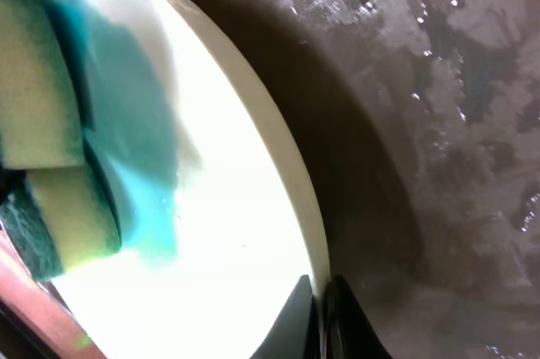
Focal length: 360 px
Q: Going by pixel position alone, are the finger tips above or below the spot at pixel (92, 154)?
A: Below
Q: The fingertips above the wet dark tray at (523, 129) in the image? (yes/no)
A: No
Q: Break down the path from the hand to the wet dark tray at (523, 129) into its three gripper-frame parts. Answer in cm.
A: Right by 4.2 centimetres; up by 4.6 centimetres; back by 0.2 centimetres
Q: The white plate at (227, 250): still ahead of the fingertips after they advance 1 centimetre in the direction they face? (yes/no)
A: Yes
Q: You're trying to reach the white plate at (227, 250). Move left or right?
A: Left
